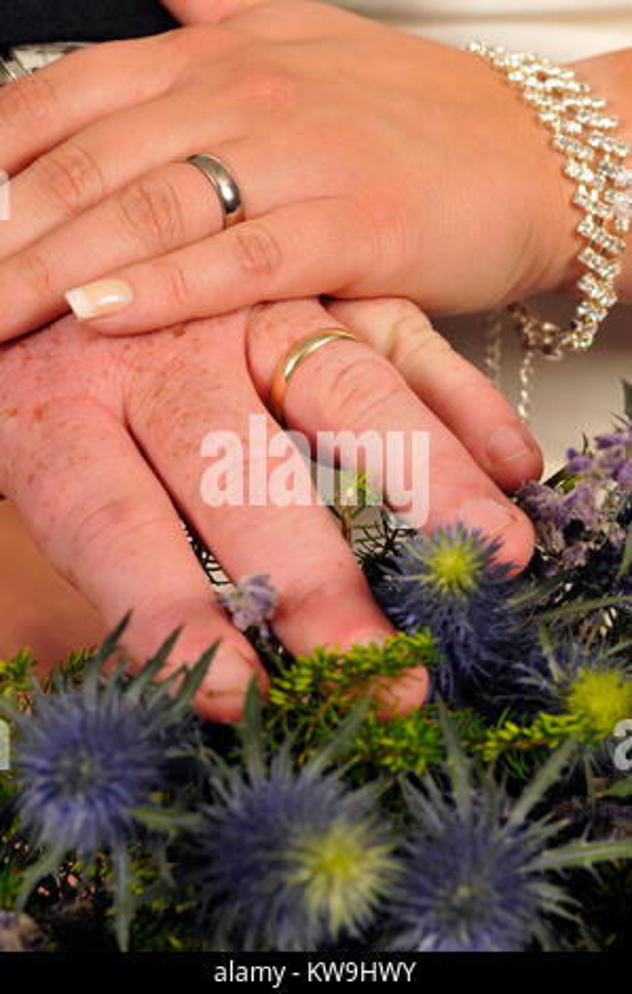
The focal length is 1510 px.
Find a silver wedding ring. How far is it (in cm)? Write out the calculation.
Pixel: (222, 187)
Opposite edges: (203, 155), (242, 221)
Apparent span = √((242 − 203)² + (221 − 155)²) = 77 px
Physical span ≈ 1.6 cm
Distance from the camera = focal length × physical span / apparent span = 1510 × 1.6 / 77 = 31.4 cm
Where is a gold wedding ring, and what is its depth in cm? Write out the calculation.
Pixel: (296, 360)
Opposite edges: (271, 407), (332, 328)
Apparent span = √((332 − 271)² + (407 − 328)²) = 100 px
Physical span ≈ 2.0 cm
Distance from the camera = focal length × physical span / apparent span = 1510 × 2.0 / 100 = 30.2 cm
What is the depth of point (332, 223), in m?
0.317
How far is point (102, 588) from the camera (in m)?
0.258
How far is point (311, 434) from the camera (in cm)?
29.7
